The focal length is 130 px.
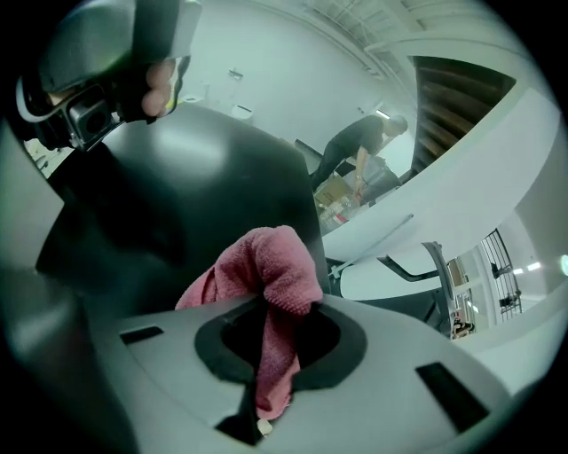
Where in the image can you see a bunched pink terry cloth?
(277,266)

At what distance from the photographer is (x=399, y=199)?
712mm

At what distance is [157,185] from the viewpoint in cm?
12.4

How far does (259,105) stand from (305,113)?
100.2cm

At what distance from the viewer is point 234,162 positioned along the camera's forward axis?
0.648ft

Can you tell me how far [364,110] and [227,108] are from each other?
301.4cm

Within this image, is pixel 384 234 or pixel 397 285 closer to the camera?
pixel 397 285

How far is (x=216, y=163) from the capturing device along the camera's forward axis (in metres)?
0.18

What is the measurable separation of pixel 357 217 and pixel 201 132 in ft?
3.52

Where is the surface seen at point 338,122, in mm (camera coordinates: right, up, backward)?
(1303, 2286, -2496)

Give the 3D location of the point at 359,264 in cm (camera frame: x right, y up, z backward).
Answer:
(72.0, -37.8, -110.0)

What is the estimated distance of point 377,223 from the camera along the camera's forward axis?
0.90 metres

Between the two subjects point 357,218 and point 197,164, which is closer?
point 197,164

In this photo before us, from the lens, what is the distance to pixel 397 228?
2.770 feet

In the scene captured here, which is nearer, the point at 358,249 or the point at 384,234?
the point at 384,234

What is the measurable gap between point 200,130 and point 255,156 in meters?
0.11

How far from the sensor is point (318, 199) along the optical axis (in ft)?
6.99

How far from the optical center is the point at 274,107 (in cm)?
234.3
